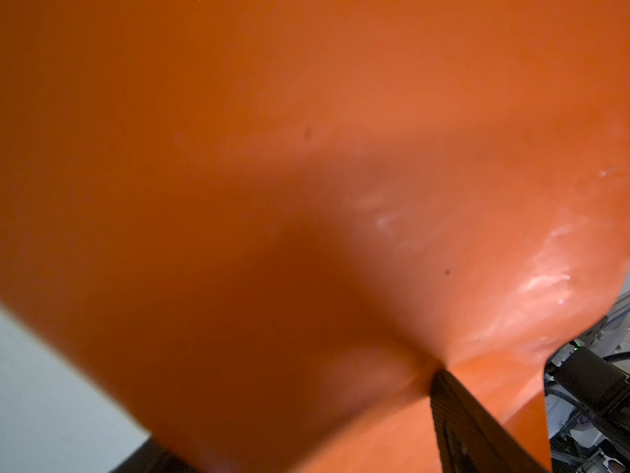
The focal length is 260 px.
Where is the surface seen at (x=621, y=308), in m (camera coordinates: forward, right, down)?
(0.413, 0.527, 0.116)

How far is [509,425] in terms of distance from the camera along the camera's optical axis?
0.127m

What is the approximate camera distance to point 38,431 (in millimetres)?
131

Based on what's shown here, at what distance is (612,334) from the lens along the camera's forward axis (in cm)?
46.2

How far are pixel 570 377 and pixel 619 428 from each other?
0.061 m

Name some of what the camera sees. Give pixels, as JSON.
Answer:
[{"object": "paper", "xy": [242, 164]}]

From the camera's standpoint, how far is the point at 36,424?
0.129 m

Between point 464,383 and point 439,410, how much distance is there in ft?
0.111

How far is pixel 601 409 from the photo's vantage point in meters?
0.307

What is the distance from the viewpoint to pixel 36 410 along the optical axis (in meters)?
0.126

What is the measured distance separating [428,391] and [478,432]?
0.152ft

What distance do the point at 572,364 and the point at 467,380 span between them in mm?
388

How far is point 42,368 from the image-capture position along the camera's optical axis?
11.9 centimetres

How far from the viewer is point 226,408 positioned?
0.091 m

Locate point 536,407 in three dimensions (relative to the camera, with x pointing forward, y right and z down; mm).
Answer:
(133, 120, 86)

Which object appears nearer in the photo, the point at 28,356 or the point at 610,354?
the point at 28,356
